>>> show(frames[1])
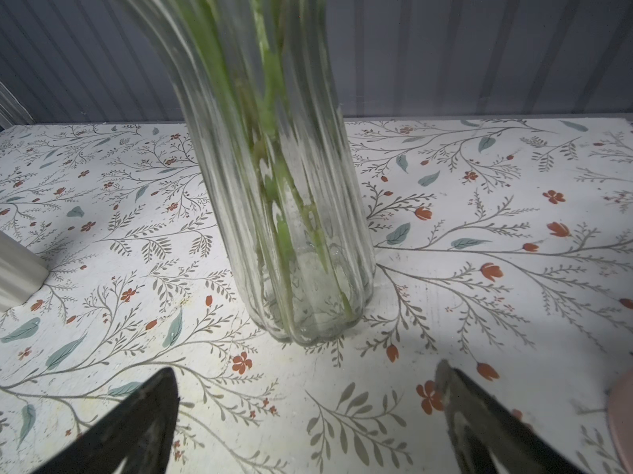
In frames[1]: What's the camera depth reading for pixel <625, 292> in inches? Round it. 7in
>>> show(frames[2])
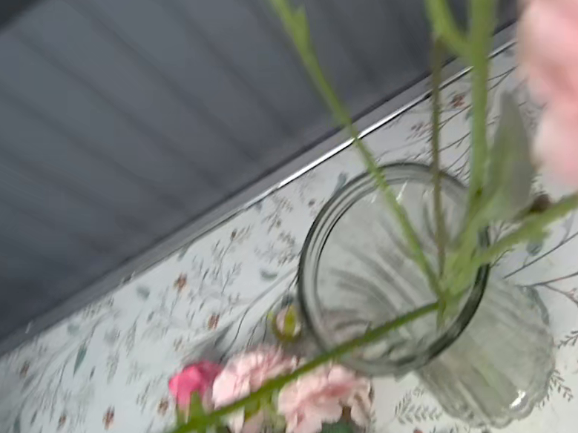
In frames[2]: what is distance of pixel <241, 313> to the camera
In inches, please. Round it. 22in
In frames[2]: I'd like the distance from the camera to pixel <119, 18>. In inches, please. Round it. 18in
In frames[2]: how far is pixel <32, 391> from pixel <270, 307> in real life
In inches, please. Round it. 13in
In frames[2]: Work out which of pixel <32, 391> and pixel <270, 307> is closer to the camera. Pixel <270, 307>
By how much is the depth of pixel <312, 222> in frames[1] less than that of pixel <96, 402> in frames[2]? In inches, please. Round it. 20in
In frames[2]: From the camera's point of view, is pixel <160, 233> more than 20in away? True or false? True
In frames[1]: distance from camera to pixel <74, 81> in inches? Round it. 20in
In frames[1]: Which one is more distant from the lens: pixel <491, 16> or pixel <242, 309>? Pixel <491, 16>
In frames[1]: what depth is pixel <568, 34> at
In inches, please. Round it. 11in
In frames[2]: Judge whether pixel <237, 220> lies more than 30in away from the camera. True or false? False
